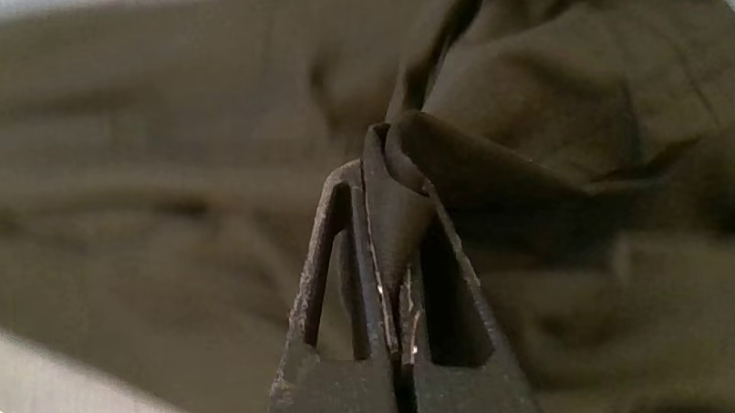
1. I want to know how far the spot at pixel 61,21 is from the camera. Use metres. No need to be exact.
0.30 metres, roughly.
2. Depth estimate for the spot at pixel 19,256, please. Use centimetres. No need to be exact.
About 30 centimetres from the camera.
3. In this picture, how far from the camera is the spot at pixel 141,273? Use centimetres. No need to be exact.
The depth is 26 centimetres.
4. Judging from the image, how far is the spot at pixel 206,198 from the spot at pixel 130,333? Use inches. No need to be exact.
Looks like 3 inches.
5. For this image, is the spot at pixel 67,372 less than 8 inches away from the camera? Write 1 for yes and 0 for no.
0
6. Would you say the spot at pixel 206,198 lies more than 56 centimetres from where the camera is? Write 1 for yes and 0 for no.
0
